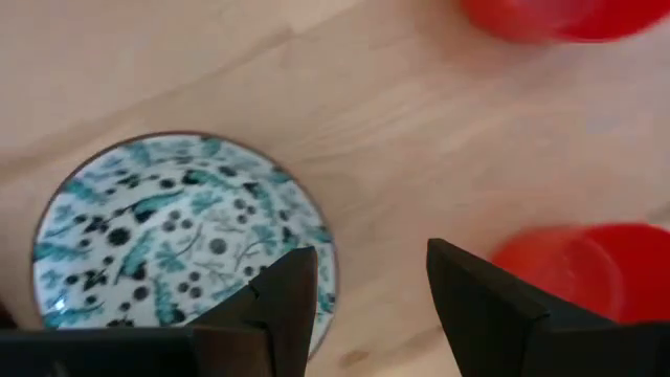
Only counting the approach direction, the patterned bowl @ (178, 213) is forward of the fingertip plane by 7 centimeters.
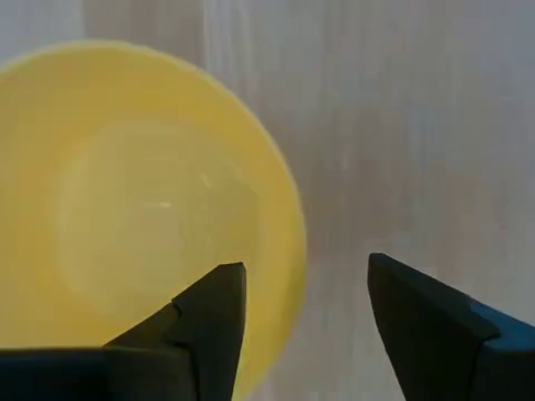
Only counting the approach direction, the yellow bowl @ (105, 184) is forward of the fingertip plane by 5 centimeters.
